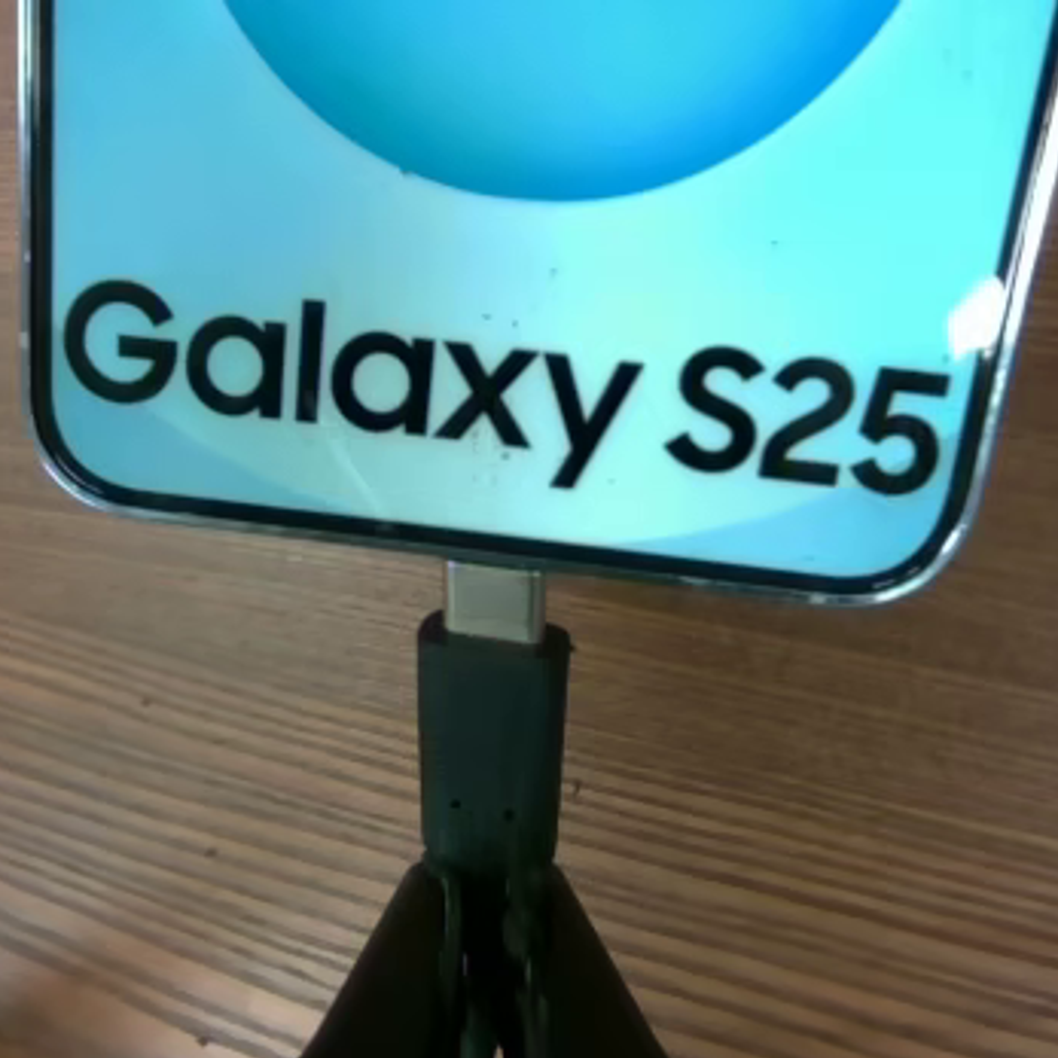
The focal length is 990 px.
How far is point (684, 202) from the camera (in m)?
0.066
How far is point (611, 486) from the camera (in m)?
0.070
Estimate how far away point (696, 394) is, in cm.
6.8
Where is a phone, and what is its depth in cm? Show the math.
Position in the image: (535, 278)
Opposite edges: (28, 300), (1022, 300)
Apparent size = 1022 - 28 = 994 px
True size ≈ 6.9 cm
Depth = focal length · true size / apparent size = 990 · 6.9 / 994 = 6.9 cm
